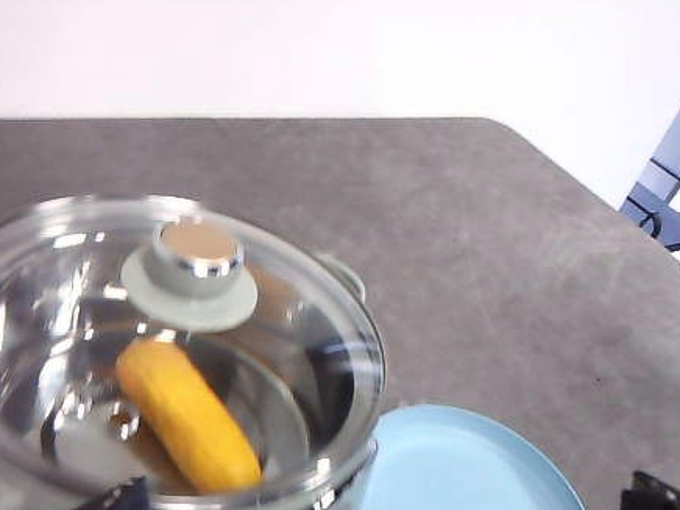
Pushing a blind up over this picture from the bottom, which disappears first: the corn or the lid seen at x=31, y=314?
the corn
If sunlight bounced off a mirror at the corn and landed on the lid, which way in the frame would the reflected light travel, left or right?
left
Suppose the lid gets carried past the corn to its far side. Would it go left or right across the image?
right
If the robot collected items in top-down order as shown in the photo, which of the corn or the lid would be collected earlier?
the lid
